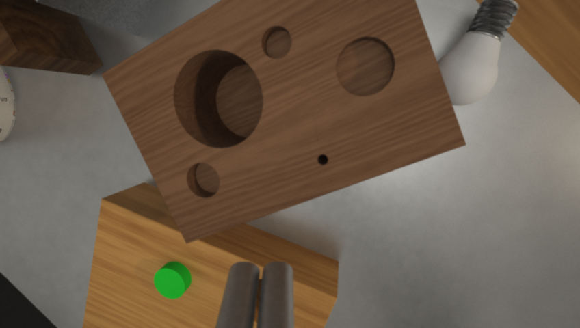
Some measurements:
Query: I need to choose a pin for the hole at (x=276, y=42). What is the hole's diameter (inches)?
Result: 0.5 in
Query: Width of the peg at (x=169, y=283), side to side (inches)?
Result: 0.8 in
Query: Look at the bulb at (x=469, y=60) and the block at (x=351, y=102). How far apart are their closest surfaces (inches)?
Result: 0.3 in
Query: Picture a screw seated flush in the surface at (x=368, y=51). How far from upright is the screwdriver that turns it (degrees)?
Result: 0°
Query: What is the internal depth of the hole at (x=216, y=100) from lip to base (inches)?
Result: 1.7 in
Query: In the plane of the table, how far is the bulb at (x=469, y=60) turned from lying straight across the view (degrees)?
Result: 69°
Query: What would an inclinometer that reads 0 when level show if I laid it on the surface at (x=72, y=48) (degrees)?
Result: 90°
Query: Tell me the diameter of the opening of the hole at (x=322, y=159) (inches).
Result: 0.2 in
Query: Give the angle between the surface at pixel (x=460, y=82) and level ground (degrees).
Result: 26°
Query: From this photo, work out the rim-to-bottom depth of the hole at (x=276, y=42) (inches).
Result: 0.3 in
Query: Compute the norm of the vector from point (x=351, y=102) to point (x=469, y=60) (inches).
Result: 2.6 in
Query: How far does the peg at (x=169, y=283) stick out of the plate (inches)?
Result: 0.3 in
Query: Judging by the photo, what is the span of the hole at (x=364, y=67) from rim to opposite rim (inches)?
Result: 0.9 in
